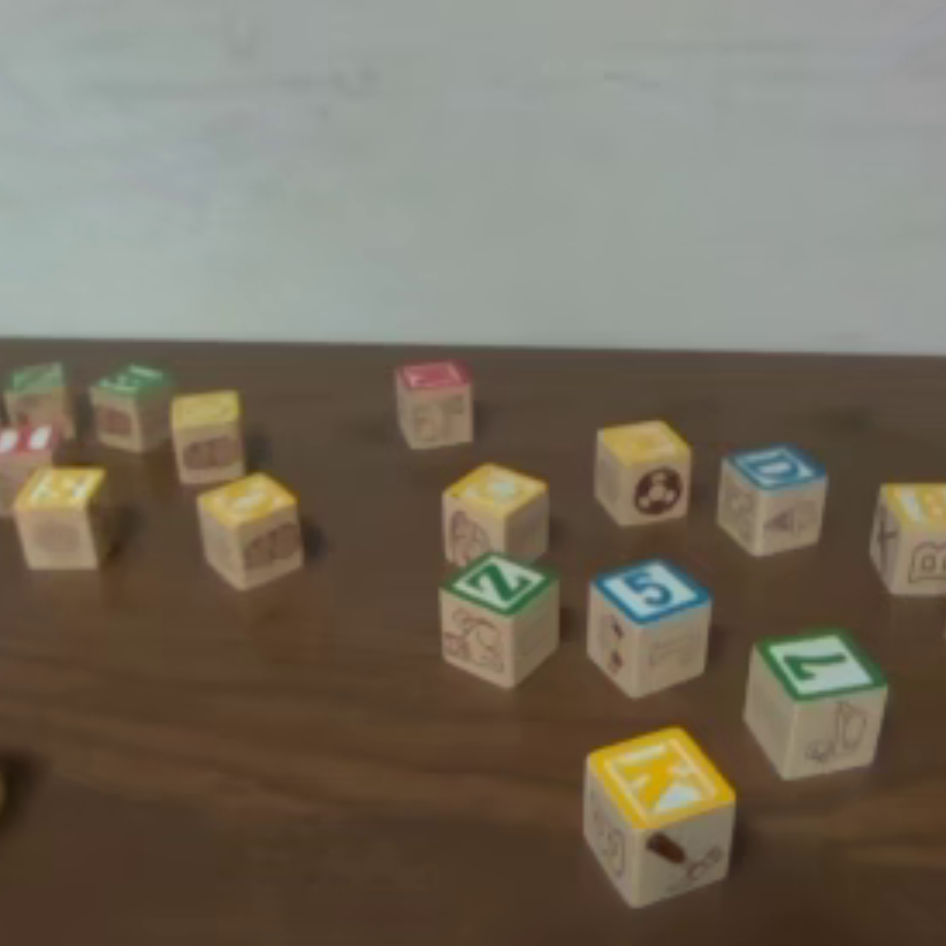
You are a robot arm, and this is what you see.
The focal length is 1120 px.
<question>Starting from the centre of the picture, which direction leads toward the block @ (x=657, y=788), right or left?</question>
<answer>right</answer>
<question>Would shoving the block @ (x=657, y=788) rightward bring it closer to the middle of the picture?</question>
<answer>no</answer>
